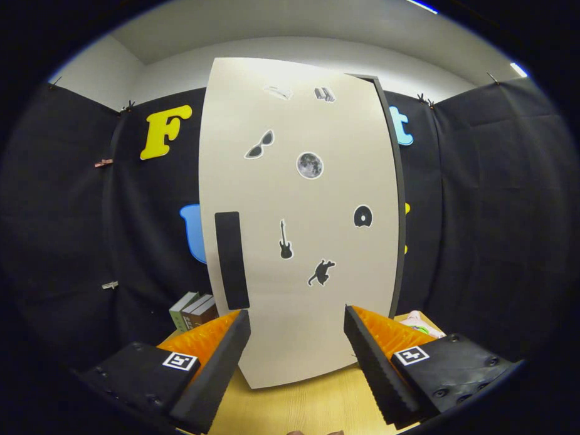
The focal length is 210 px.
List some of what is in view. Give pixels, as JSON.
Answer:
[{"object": "guitar", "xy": [284, 245]}, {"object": "moon", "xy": [310, 165]}, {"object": "long dark upright handle", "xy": [231, 259]}, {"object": "cabinet", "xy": [397, 197]}, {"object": "disc", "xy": [362, 216]}]

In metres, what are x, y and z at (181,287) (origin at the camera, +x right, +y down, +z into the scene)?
(-0.491, 0.356, 0.785)

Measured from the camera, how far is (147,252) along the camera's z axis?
0.759 m

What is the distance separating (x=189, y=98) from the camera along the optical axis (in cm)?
78.2

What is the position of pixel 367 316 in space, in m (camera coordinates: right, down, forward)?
(0.053, 0.078, 0.118)

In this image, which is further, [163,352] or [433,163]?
[433,163]

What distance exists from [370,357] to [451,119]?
3.680ft

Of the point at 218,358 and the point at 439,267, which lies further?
the point at 439,267

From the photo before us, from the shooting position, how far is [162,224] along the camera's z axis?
31.43 inches

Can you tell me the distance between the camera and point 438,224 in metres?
0.784

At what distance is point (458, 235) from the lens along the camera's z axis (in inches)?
27.28

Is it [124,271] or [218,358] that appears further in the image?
[124,271]

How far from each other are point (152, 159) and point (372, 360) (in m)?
1.078

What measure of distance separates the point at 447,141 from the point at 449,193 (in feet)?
0.969

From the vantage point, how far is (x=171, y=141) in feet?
2.582

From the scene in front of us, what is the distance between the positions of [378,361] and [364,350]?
22 mm

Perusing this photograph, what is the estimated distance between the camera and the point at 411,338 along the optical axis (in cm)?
8.0

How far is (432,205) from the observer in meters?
0.780
